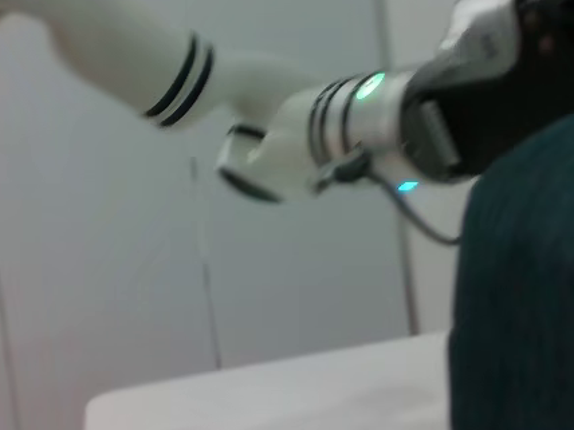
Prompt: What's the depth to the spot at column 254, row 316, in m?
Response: 1.493 metres or so.

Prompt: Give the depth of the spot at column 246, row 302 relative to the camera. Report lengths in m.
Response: It's roughly 1.487 metres from the lens.

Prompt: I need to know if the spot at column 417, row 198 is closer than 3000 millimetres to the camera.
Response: yes

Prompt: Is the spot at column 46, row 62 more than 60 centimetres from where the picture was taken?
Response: yes

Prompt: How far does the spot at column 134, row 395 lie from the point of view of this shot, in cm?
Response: Estimated at 72.1 centimetres.

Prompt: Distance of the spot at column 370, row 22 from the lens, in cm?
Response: About 138.8 centimetres.

